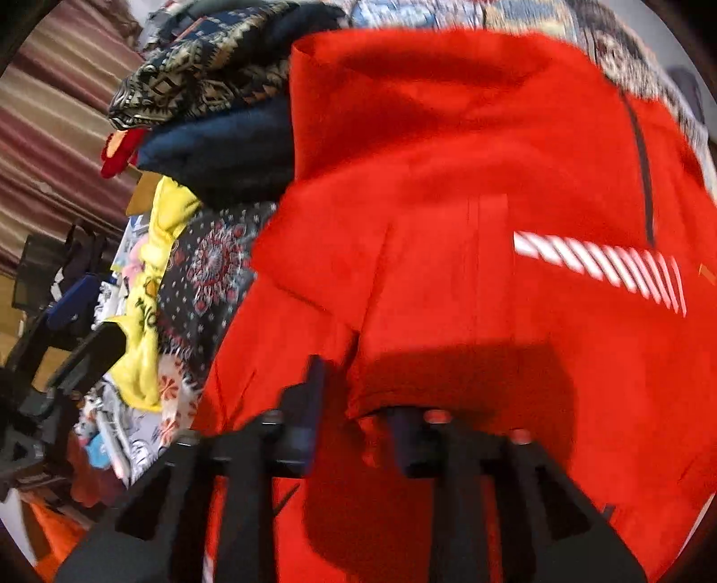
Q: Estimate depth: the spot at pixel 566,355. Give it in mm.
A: Estimated at 102 millimeters.
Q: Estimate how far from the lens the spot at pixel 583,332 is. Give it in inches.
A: I'd estimate 4.0 inches.
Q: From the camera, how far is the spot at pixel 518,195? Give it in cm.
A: 13.8 centimeters.
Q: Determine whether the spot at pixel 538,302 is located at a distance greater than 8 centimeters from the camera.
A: yes
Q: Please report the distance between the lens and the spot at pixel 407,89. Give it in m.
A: I'd estimate 0.157 meters.
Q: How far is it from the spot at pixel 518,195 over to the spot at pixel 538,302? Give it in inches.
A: Just about 2.7 inches.
